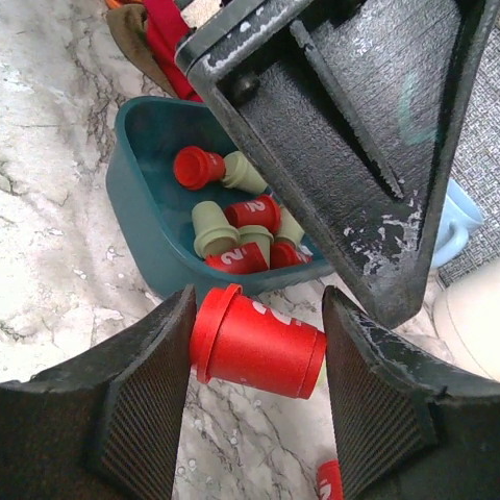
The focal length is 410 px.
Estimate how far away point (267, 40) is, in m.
0.08
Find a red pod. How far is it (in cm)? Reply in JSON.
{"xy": [248, 344], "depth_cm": 11.9}
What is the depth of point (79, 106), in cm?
35.3
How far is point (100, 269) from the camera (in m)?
0.28
